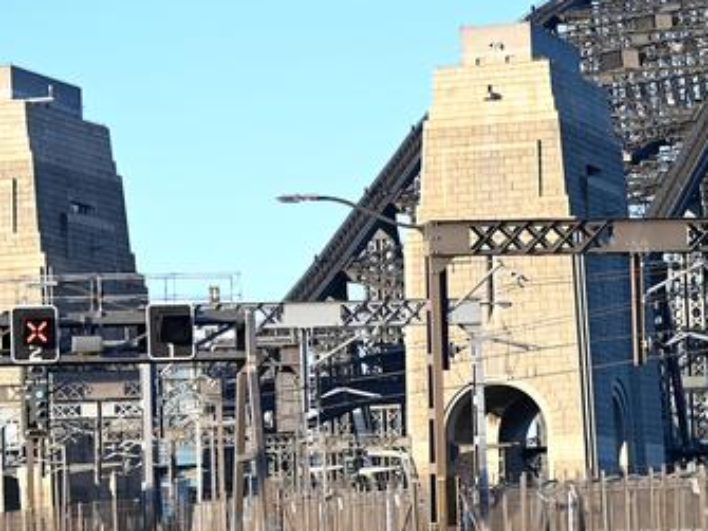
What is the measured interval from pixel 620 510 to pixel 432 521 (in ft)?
13.0

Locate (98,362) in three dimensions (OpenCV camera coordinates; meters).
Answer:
(-6.83, 2.60, 66.95)

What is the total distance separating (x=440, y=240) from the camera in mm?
52772

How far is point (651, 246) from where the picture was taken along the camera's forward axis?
55436 mm

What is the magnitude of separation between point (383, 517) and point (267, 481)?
154 inches

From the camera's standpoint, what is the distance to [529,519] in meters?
52.3

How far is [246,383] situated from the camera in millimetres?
68196

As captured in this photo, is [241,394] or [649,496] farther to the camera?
[241,394]

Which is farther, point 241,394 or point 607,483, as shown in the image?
point 241,394

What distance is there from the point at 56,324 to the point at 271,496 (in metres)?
6.85

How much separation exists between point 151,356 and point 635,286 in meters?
12.6

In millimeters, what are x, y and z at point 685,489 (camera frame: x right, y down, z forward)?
(6825, 4608, 51167)

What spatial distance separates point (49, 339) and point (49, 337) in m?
0.08

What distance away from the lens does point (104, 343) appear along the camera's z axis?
69.4m

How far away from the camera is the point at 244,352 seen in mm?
64961

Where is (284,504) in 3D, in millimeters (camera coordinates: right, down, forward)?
(-1751, 5996, 62723)

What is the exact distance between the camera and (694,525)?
167ft

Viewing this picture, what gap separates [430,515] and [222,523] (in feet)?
49.6

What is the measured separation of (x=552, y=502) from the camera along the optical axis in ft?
172

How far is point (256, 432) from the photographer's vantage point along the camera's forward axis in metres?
61.5

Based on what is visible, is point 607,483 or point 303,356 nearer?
point 607,483
